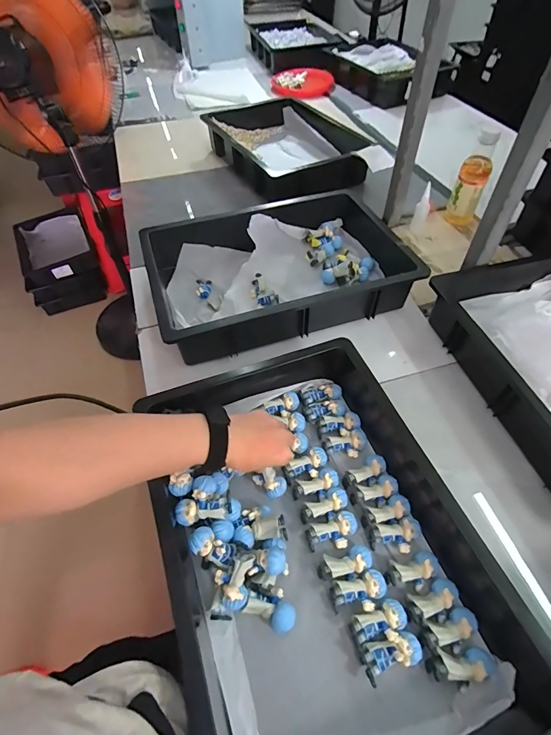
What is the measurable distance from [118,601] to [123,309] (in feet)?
3.747

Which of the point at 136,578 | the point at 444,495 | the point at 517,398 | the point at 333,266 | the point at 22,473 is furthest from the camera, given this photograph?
the point at 136,578

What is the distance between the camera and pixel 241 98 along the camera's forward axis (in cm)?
137.8

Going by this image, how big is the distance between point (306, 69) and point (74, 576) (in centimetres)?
191.3

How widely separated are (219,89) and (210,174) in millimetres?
610

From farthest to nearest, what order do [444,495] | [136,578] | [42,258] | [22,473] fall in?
1. [42,258]
2. [136,578]
3. [444,495]
4. [22,473]

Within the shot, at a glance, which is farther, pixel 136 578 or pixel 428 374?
pixel 136 578

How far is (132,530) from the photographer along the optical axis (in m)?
1.102

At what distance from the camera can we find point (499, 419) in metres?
0.563

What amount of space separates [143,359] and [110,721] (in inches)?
19.88

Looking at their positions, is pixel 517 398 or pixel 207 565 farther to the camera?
pixel 517 398

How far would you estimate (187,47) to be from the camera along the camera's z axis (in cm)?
158.0

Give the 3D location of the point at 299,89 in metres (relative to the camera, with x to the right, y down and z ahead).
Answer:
(0.091, -1.056, 1.440)

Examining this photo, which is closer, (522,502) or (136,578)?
(522,502)

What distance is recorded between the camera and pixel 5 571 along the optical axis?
0.983 meters

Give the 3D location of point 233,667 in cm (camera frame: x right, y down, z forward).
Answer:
(-4.4, 31.1, 39.3)

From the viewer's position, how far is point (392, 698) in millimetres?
382

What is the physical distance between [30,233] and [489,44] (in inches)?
102.76

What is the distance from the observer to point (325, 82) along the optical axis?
144.2 cm

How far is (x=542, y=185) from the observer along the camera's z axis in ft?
2.472

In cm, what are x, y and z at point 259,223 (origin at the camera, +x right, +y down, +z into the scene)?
(-3.1, -28.1, 73.7)

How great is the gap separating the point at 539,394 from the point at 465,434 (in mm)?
111

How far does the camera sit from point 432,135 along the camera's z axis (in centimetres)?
137.0
